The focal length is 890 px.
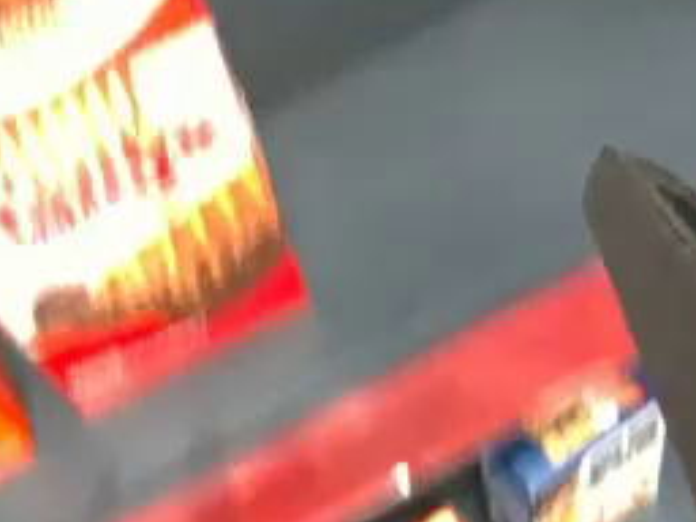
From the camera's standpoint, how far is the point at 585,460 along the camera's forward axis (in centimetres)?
59.8

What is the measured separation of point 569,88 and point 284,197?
0.419ft

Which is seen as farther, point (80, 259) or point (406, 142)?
point (406, 142)

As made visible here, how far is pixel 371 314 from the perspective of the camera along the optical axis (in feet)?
1.127

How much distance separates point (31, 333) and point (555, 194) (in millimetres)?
205

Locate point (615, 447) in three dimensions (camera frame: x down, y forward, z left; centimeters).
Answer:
(11.6, 60.8, -16.3)

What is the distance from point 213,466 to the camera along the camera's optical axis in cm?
31.5

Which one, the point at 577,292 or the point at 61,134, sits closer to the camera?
the point at 61,134

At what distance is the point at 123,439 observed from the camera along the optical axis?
0.327 metres

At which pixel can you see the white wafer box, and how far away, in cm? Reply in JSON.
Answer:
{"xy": [61, 188], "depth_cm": 24.3}

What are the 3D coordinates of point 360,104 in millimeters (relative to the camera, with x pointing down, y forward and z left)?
(-71, 412, -5)

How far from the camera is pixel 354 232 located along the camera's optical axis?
368mm

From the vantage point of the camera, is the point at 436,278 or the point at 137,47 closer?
the point at 137,47

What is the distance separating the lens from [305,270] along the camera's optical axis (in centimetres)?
36.1

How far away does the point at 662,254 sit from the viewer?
0.112 m

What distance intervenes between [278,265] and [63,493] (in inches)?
4.52

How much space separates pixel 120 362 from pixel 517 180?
0.561ft

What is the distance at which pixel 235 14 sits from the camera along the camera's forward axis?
470 millimetres
